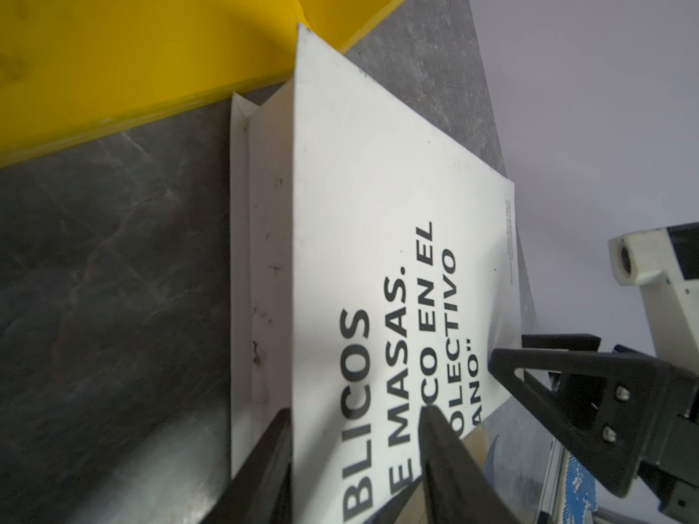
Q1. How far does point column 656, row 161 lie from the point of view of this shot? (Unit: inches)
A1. 13.4 inches

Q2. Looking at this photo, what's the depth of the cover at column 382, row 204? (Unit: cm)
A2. 12.3 centimetres

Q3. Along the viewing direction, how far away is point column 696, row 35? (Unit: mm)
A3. 290 millimetres

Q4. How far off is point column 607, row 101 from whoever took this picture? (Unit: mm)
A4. 340 millimetres

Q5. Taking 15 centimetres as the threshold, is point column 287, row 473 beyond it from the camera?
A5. nope

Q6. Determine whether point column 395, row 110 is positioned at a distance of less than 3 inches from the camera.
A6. nope

